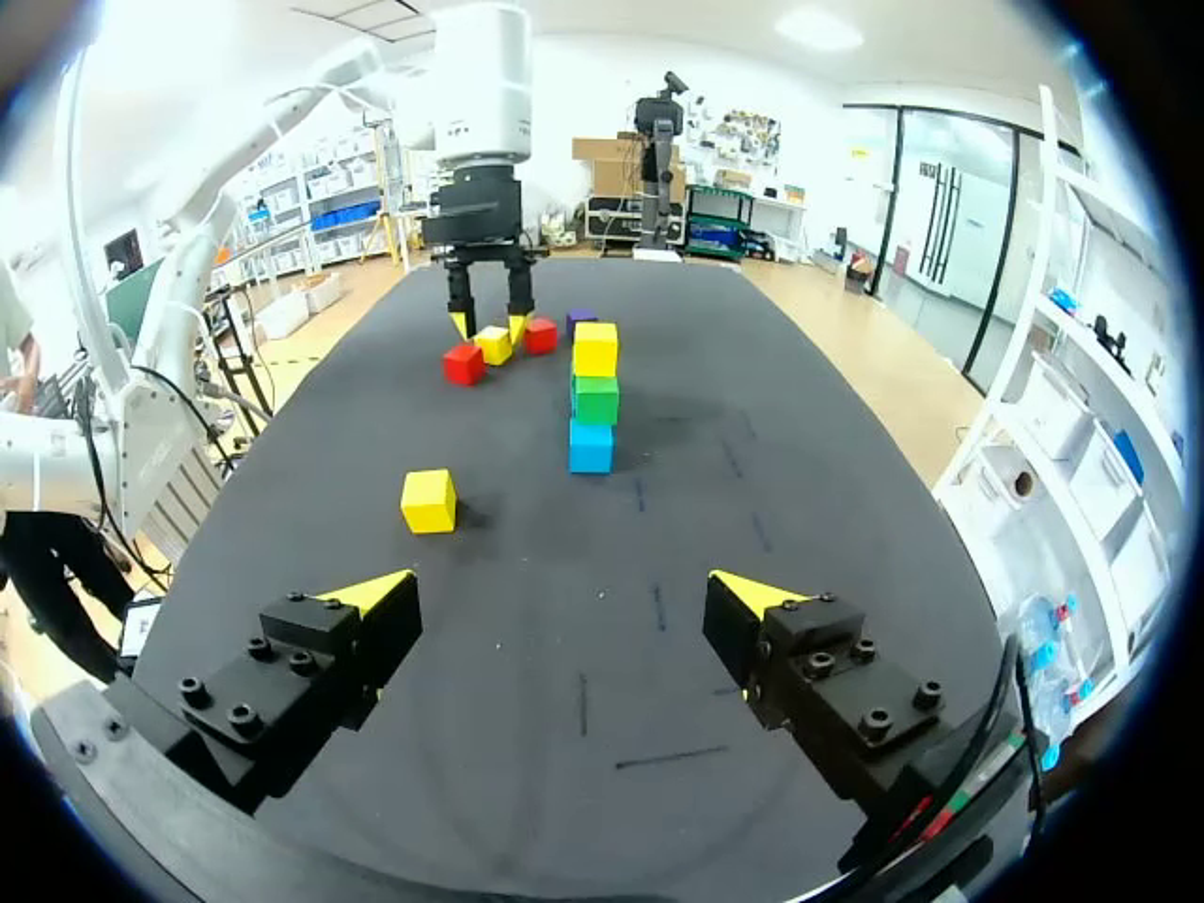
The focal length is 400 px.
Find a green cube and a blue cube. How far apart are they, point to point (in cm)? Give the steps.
Green cube: pixel (595, 394), depth ≈ 27.5 cm
Blue cube: pixel (591, 443), depth ≈ 28.2 cm
Difference across the image ≈ 3.4 cm
Depth difference = 28.2 − 27.5 = 0.7 cm
Distance = √(difference across the image² + depth difference²) = √(3.4² + 0.7²) = 3.5 cm
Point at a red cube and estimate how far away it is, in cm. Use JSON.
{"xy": [461, 362], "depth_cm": 37.3}
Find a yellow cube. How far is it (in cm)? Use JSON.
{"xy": [427, 493], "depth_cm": 24.0}
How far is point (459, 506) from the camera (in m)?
0.27
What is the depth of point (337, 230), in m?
3.64
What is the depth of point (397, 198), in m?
3.46
